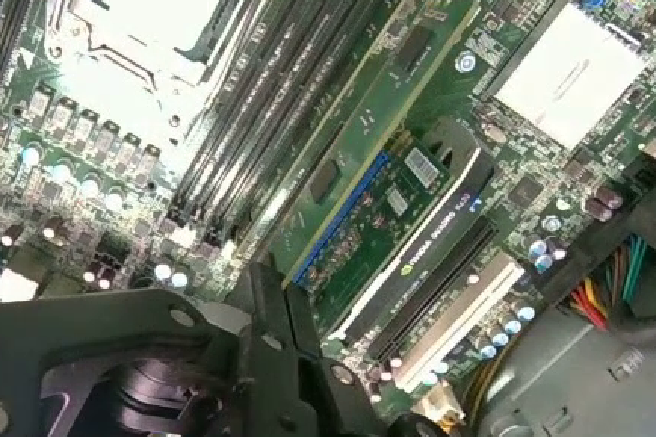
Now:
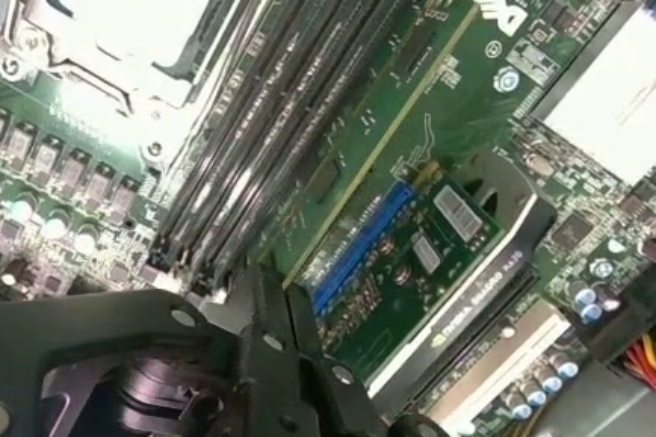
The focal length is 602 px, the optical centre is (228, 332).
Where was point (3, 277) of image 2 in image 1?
[44, 232]
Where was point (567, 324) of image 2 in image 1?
[522, 271]
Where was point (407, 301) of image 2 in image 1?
[381, 239]
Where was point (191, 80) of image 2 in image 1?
[205, 62]
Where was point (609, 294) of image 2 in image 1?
[558, 246]
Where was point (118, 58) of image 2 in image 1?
[145, 44]
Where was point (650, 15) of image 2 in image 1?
[578, 8]
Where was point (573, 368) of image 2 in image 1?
[530, 312]
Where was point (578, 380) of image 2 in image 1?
[534, 323]
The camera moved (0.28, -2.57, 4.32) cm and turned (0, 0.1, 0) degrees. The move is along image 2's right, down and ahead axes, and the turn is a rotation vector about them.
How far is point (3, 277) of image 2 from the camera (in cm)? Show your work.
Same point in image 1: (44, 232)
Lens distortion: small
Without the rotation = (44, 232) rotated by (0, -0.1, 0) degrees = (43, 232)
Parallax in y = 232 − 277 = -45 px
Pixels from centre = 232 − 332 = -100 px
Depth = (focal length × move down − pixels from centre × move ahead) / parallax = (602 × (-2.57) − (-100) × 4.32) / (-45) = (-1547.14 − (-432)) / (-45) = -1115.14 / (-45) = 24.8 cm
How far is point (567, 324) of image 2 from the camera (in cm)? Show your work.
Same point in image 1: (522, 271)
Lens distortion: small
Without the rotation = (522, 271) rotated by (0, -0.1, 0) degrees = (521, 271)
Parallax in y = 271 − 324 = -53 px
Pixels from centre = 271 − 332 = -61 px
Depth = (focal length × move down − pixels from centre × move ahead) / parallax = (602 × (-2.57) − (-61) × 4.32) / (-53) = (-1547.14 − (-263.52)) / (-53) = -1283.62 / (-53) = 24.2 cm
